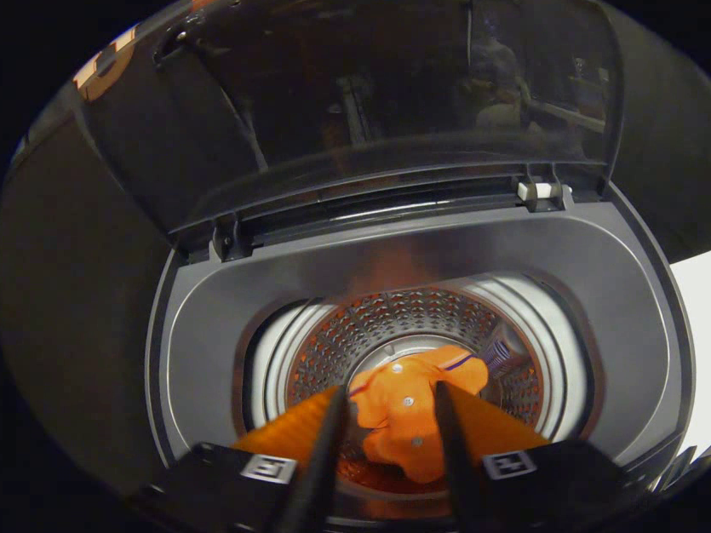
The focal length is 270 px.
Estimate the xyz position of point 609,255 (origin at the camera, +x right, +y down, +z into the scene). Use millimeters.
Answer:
(184, -11, 135)

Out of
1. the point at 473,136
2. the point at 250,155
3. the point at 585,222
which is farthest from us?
the point at 250,155

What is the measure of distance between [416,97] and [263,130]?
12.0 centimetres

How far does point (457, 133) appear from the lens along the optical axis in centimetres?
17.7

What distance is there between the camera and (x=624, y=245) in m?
0.120

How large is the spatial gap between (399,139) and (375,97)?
0.143ft

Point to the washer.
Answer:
(426, 253)

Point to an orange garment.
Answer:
(405, 415)

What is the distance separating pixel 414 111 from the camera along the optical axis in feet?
0.557

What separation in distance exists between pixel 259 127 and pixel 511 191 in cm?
21.9

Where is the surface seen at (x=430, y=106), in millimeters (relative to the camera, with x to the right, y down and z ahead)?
(50, -137, 164)

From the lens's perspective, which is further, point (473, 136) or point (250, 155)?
point (250, 155)

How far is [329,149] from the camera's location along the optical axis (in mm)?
197

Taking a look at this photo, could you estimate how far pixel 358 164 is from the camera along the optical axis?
20.5cm

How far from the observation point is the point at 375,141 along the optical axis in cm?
19.1

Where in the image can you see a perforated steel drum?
[384,321]

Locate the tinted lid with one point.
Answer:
[384, 91]

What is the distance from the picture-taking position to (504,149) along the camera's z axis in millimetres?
178

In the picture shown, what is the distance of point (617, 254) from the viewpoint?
0.417 feet

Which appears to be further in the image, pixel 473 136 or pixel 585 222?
pixel 473 136

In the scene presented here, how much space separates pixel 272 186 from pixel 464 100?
0.174 meters
